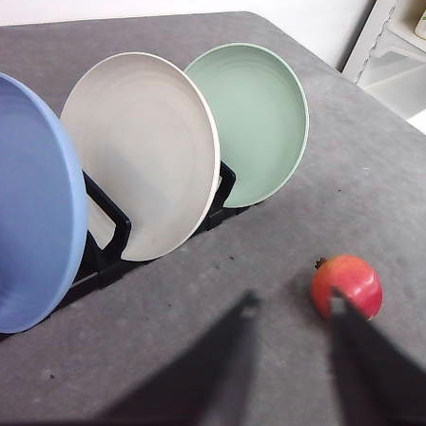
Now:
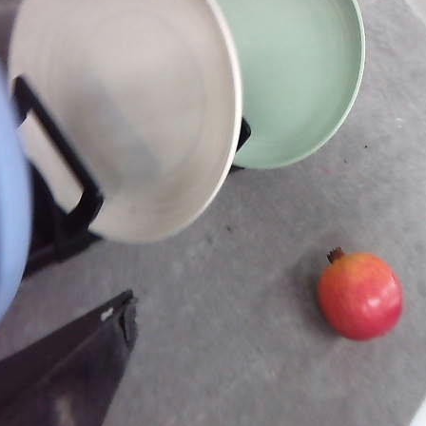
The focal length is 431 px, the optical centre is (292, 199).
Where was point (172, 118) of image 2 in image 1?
[175, 165]
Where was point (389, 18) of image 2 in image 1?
[345, 98]
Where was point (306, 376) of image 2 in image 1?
[313, 364]
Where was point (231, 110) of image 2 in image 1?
[214, 145]
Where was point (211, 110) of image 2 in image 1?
[201, 151]
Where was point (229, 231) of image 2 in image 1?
[232, 259]
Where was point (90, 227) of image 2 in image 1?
[123, 255]
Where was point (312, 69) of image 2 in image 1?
[275, 125]
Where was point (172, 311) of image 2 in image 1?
[193, 318]
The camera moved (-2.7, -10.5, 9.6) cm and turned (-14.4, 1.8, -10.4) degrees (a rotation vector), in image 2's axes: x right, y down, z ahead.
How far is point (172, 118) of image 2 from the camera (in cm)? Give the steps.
In image 1: (175, 165)
Lens distortion: small
Corrected for the turn = (175, 165) rotated by (14.4, -1.8, 10.4) degrees = (172, 27)
Shift in y = 27 - 118 = -91 px
Pixels from centre = 27 - 199 = -172 px
Depth = (focal length * move down - pixels from centre * move ahead) / shift = (431 * (-10.5) - (-172) * 9.6) / (-91) = (-4525.5 - (-1651.2)) / (-91) = -2874.3 / (-91) = 31.6 cm
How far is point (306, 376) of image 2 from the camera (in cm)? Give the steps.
In image 1: (313, 364)
Lens distortion: small
Corrected for the turn = (313, 364) rotated by (14.4, -1.8, 10.4) degrees = (280, 249)
Shift in y = 249 - 376 = -127 px
Pixels from centre = 249 - 199 = 50 px
Depth = (focal length * move down - pixels from centre * move ahead) / shift = (431 * (-10.5) - 50 * 9.6) / (-127) = (-4525.5 - 480) / (-127) = -5005.5 / (-127) = 39.4 cm
